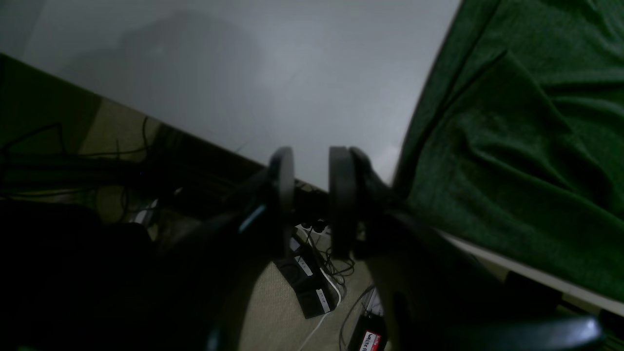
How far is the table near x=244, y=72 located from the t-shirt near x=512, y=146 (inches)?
About 7.0 in.
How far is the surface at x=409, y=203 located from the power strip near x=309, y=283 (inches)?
About 29.9 in.
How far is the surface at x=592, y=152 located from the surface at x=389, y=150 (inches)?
About 5.5 in.
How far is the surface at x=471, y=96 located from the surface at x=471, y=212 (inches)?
About 3.0 in.
